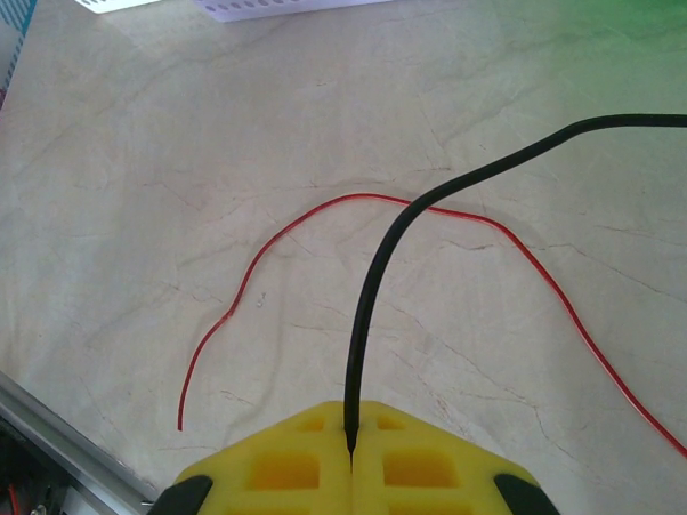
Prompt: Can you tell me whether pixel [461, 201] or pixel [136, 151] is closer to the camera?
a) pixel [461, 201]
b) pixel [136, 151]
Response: a

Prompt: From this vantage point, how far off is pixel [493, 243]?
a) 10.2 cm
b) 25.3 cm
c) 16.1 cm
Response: b

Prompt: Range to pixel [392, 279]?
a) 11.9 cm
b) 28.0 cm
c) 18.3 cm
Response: b

